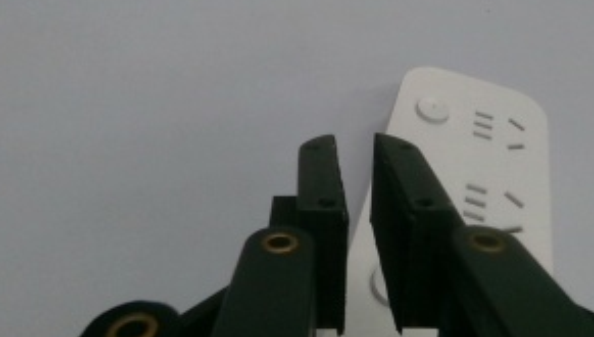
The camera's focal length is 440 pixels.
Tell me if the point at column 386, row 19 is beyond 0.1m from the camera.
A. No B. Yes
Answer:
B
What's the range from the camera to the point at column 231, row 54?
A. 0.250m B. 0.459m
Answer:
A
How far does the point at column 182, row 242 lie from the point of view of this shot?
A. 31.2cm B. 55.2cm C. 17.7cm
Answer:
C
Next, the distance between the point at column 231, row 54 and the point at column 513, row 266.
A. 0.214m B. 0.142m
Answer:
A
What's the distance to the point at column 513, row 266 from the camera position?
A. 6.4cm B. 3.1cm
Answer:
A
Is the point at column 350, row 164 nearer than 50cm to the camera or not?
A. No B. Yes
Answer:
B
